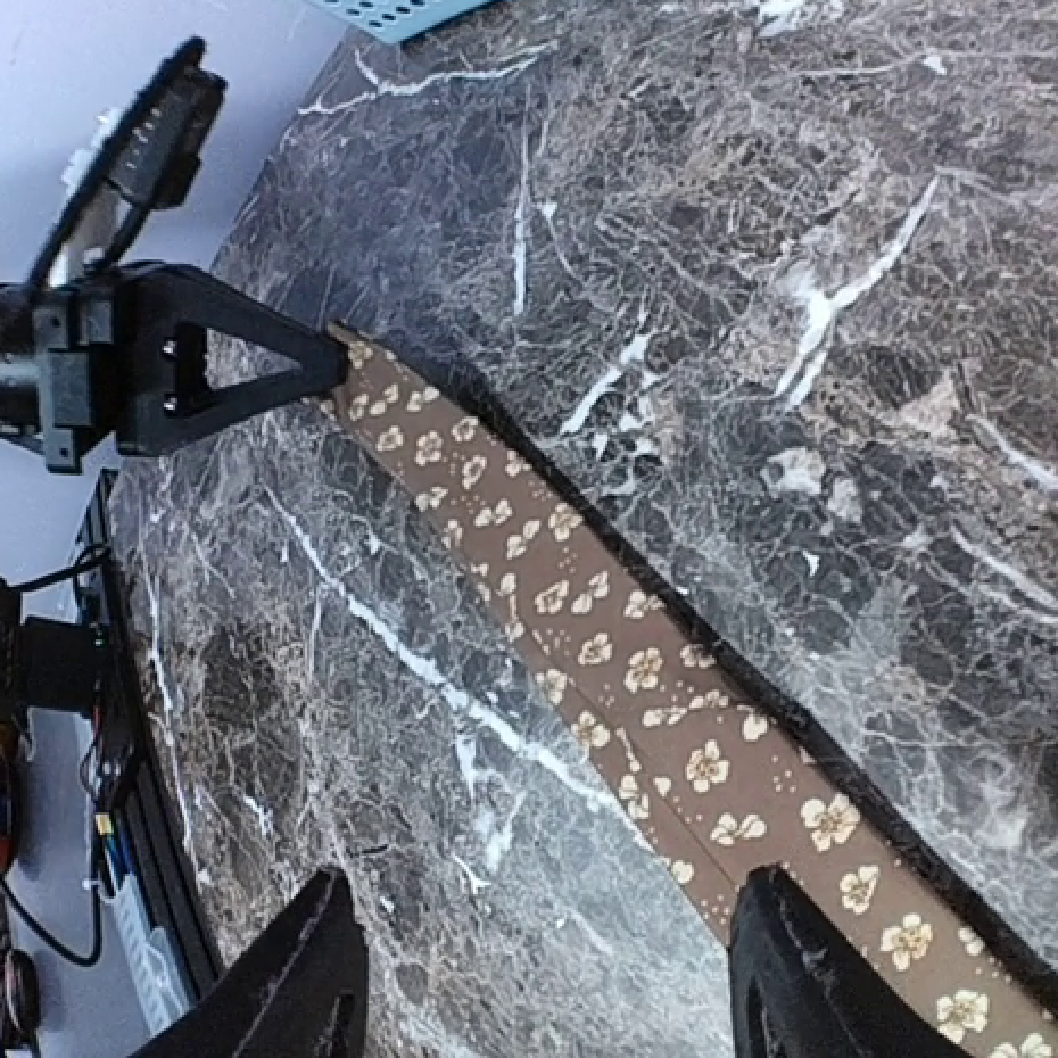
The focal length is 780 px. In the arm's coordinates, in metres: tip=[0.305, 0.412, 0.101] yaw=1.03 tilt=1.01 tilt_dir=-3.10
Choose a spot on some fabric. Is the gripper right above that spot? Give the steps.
Fabric: pixel (711, 779)
Spot straight below the gripper: (793, 852)
Gap right in the image: about -0.020 m
Gap up in the image: about 0.017 m
Image right, in the arm's axes = (cos(yaw), sin(yaw)) = (cos(1.03), sin(1.03)) = (0.515, 0.857)
Image up, in the arm's axes = (-sin(yaw), cos(yaw)) = (-0.857, 0.515)
Move = gap right * image right + gap up * image up = -0.020 * (0.515, 0.857) + 0.017 * (-0.857, 0.515) = (-0.025, -0.008) m
Target = tip + move = (0.305, 0.412) + (-0.025, -0.008) = (0.280, 0.404) m
Distance to move = sqrt((-0.025)^2 + (-0.008)^2) = 0.026 m
Lined up (within 0.02 m)? 0.026 >= 0.02, so no
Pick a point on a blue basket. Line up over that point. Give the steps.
Blue basket: pixel (397, 5)
Spot straight below the gripper: (793, 852)
Gap right in the image: about -0.151 m
Gap up in the image: about 0.395 m
Image right, in the arm's axes = (cos(yaw), sin(yaw)) = (cos(1.03), sin(1.03)) = (0.515, 0.857)
Image up, in the arm's axes = (-sin(yaw), cos(yaw)) = (-0.857, 0.515)
Move = gap right * image right + gap up * image up = -0.151 * (0.515, 0.857) + 0.395 * (-0.857, 0.515) = (-0.416, 0.074) m
Target = tip + move = (0.305, 0.412) + (-0.416, 0.074) = (-0.111, 0.486) m
Distance to move = sqrt((-0.416)^2 + 0.074^2) = 0.423 m
Already lined up (within 0.02 m)? 0.423 >= 0.02, so no
